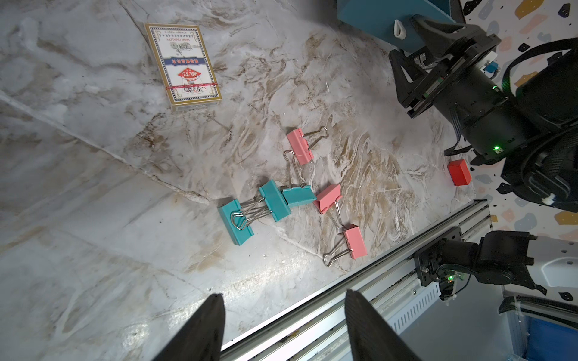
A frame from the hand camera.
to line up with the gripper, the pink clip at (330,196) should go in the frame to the left.
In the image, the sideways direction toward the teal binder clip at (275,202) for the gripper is left.
